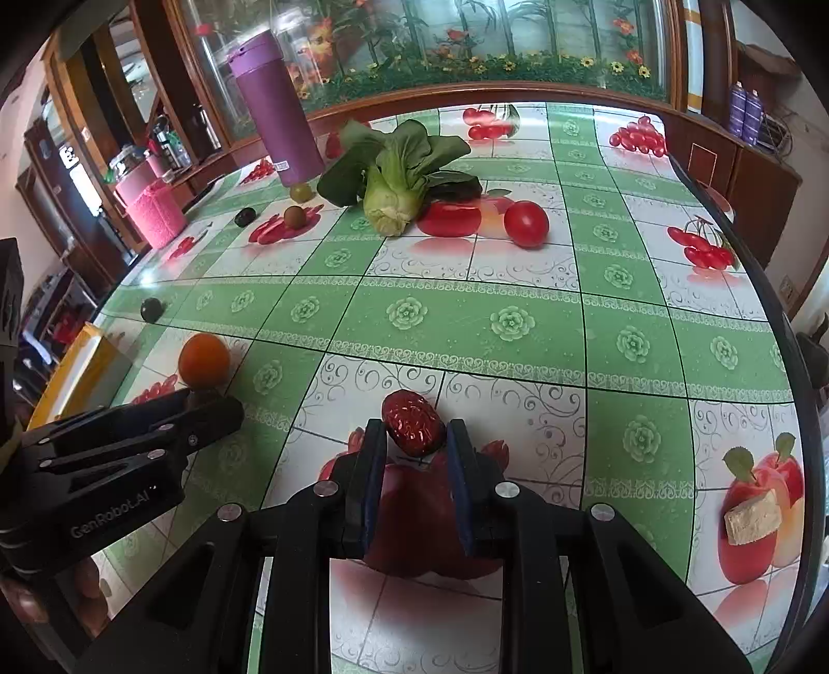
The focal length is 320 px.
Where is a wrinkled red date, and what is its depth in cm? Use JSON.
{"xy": [412, 422], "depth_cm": 11.8}
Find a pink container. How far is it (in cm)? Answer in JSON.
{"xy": [155, 207], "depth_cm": 33.5}
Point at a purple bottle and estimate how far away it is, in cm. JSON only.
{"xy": [280, 119], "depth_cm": 28.4}
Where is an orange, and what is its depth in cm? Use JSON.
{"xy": [203, 361], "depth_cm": 15.2}
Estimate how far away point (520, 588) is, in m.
0.044
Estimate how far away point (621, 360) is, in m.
0.131
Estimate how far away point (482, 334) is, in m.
0.158
